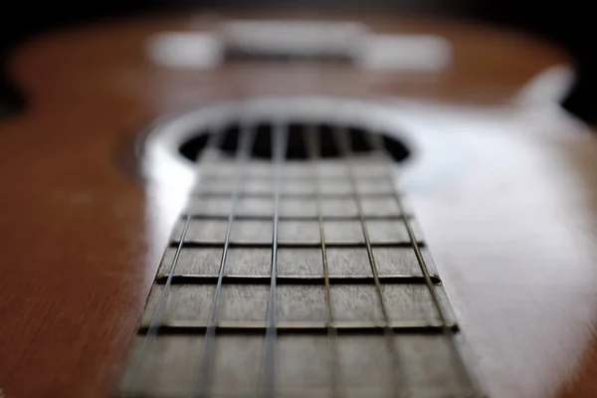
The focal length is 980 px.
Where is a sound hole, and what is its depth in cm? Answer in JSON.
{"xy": [295, 142], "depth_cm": 31.0}
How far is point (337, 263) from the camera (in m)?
0.21
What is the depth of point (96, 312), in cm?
20.0
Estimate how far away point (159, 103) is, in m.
0.31
